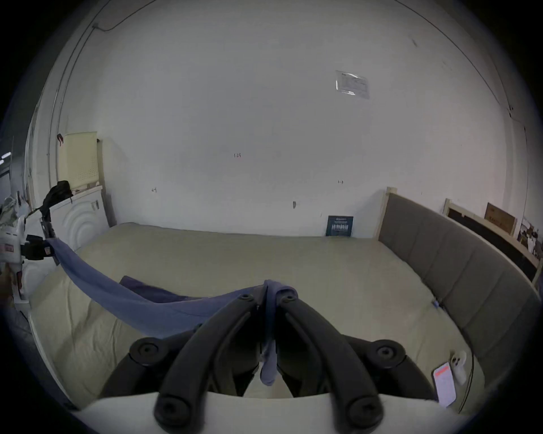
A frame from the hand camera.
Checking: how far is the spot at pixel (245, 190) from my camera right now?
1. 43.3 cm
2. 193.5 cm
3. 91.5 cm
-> 3. 91.5 cm
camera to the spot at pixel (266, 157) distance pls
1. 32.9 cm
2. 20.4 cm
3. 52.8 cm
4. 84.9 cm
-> 4. 84.9 cm
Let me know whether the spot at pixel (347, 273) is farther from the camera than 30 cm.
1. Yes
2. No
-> 1. Yes
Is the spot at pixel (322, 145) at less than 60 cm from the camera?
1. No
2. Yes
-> 1. No
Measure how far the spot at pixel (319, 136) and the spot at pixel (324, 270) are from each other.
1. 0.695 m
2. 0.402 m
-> 1. 0.695 m
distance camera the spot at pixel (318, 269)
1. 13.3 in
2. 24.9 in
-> 2. 24.9 in
